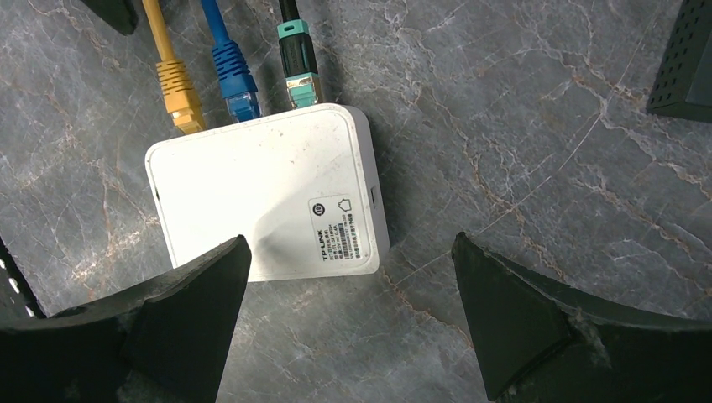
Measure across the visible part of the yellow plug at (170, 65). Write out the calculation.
Physical size ≈ 1.2 cm
Opposite edges: (157, 69), (183, 63)
Size in the image = √((183 - 157)² + (69 - 63)²) = 27 px
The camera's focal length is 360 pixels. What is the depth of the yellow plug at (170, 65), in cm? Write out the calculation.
Depth = focal length × physical size / size in the image = 360 × 1.2 / 27 = 16.0 cm
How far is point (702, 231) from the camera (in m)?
0.139
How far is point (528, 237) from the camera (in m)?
0.155
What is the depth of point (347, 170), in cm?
14.2
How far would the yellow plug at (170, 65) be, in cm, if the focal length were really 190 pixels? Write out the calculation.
Depth = focal length × physical size / size in the image = 190 × 1.2 / 27 = 8.4 cm
